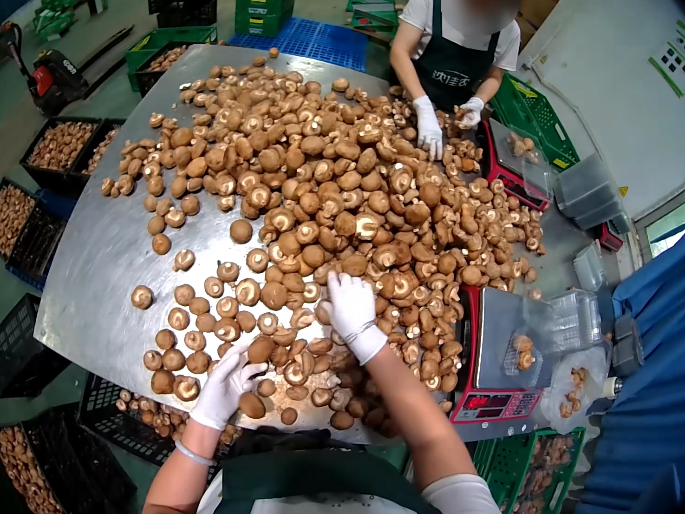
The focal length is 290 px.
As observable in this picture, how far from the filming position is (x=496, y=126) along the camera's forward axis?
823 millimetres

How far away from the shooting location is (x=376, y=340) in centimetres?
44.2

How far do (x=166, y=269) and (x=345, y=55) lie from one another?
7.867 feet

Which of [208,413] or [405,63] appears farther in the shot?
[405,63]

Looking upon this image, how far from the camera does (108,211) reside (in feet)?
1.674

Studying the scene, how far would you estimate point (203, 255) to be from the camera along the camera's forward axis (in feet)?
1.799

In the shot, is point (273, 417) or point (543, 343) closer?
point (273, 417)

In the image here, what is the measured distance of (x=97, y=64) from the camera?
136.8 centimetres

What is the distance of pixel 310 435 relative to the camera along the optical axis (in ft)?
1.360

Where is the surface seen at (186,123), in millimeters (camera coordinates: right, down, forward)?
(-425, -375, 647)

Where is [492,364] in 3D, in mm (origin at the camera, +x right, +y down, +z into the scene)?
(319, 222, 513)

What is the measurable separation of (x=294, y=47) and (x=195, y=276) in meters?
2.268

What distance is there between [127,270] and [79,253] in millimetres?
162

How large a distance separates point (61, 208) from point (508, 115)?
9.183 ft

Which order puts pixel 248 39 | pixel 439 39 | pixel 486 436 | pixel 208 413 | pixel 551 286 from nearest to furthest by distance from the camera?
1. pixel 208 413
2. pixel 486 436
3. pixel 439 39
4. pixel 551 286
5. pixel 248 39

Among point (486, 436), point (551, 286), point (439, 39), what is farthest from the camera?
point (551, 286)

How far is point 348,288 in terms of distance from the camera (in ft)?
1.632

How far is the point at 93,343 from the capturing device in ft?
1.352

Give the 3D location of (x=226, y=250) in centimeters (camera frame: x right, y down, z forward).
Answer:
(-24.2, -1.4, 56.5)

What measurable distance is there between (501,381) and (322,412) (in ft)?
1.269

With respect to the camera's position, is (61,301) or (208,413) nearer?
(208,413)

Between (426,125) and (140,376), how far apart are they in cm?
95.5

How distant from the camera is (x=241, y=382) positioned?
0.421m
